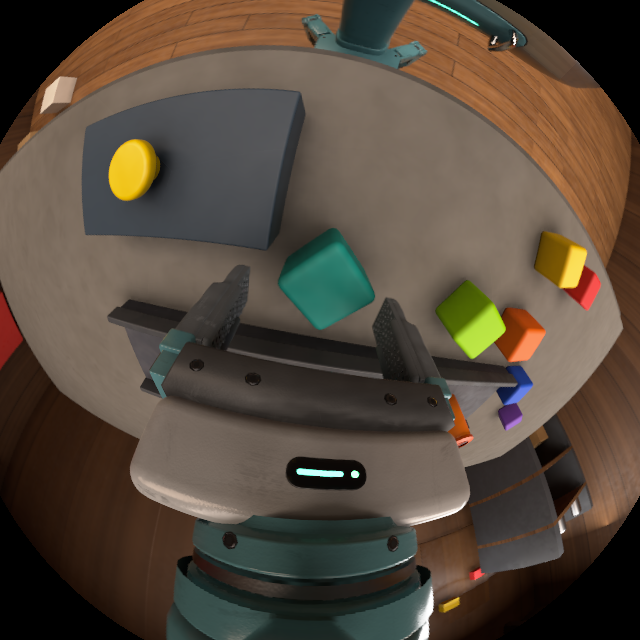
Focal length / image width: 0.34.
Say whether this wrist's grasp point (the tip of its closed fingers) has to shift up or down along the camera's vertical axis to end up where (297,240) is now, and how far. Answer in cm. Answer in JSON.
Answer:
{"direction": "up", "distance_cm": 5.4}

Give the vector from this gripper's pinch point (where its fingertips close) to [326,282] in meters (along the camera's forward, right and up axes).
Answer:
(-0.005, 0.007, 0.010)

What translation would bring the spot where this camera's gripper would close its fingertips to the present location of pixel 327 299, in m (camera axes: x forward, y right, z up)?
(0.003, 0.008, -0.001)

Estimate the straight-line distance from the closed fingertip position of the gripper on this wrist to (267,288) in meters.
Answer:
0.078

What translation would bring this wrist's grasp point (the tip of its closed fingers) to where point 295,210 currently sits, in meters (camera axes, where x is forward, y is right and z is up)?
(0.015, -0.017, 0.076)

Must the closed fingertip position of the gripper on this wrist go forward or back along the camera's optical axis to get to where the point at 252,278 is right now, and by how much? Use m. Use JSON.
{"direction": "forward", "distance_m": 0.053}

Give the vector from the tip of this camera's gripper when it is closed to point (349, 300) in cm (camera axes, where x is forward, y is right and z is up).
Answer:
(0.4, 2.4, -0.1)

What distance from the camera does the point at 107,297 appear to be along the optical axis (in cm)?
21.1

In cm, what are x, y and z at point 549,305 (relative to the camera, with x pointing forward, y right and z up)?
(21.6, 37.2, 2.4)

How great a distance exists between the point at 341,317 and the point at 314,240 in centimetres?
6.6

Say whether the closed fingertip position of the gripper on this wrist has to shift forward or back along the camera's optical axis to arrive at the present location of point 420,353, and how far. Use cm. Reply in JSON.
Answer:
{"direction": "back", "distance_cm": 4.8}

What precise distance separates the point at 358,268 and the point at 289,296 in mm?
52

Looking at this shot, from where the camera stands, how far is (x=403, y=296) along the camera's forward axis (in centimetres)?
21.6

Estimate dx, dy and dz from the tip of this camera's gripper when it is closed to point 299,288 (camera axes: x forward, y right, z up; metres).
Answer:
(-0.002, -0.011, 0.006)

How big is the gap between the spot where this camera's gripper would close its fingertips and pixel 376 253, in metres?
0.080

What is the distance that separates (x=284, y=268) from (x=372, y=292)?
0.068m

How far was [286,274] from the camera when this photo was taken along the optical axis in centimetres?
14.8

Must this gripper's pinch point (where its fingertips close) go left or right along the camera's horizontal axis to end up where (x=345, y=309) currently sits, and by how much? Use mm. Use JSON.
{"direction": "right", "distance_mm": 22}

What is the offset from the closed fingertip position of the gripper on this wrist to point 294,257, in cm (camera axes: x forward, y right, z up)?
(1.6, -1.7, 3.4)

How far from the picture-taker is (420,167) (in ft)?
0.463
